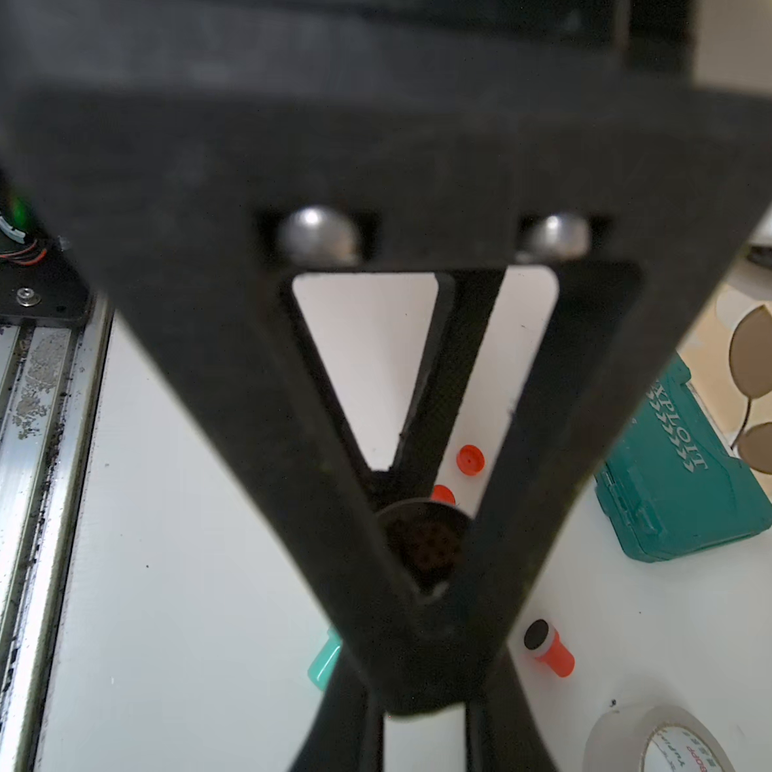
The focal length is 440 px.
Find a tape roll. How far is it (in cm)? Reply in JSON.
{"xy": [642, 737], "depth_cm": 29.1}
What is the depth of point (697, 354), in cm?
67.6
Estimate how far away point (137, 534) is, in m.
0.29
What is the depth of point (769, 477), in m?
0.58
